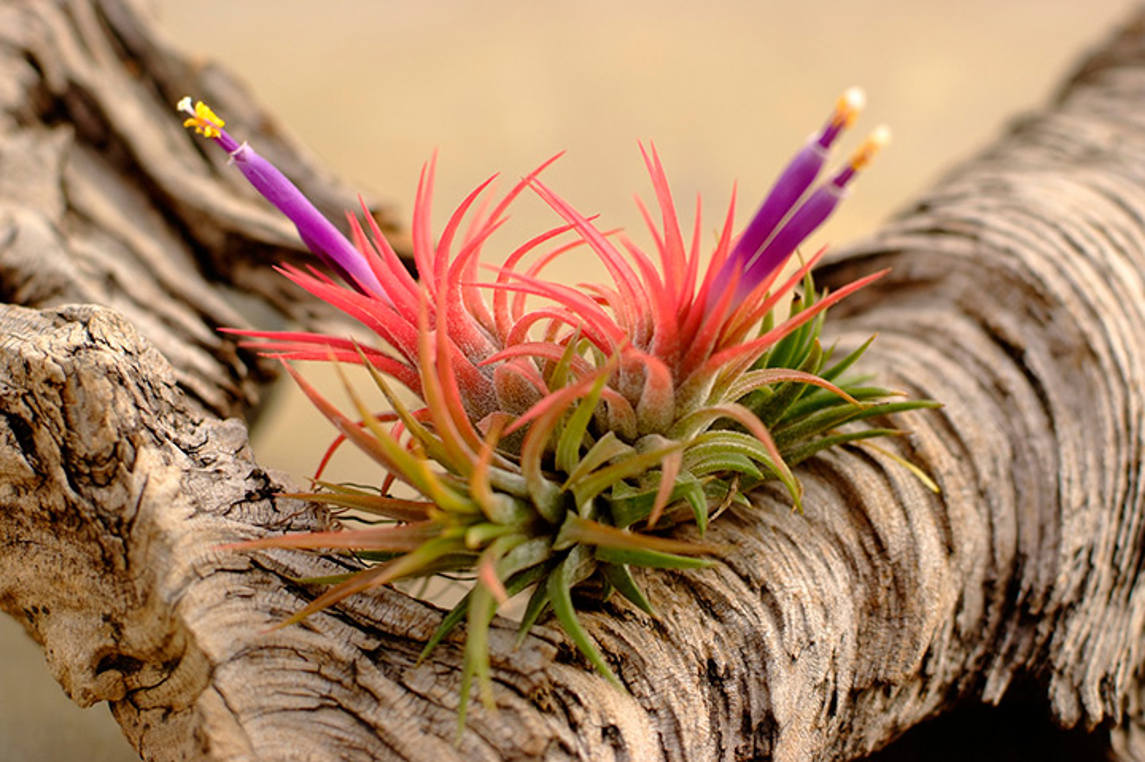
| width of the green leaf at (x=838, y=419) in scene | 3 mm |
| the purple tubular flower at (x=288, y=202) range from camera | 209 mm |
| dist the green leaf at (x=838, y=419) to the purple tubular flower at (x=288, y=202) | 102 mm |
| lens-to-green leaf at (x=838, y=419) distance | 226 mm |
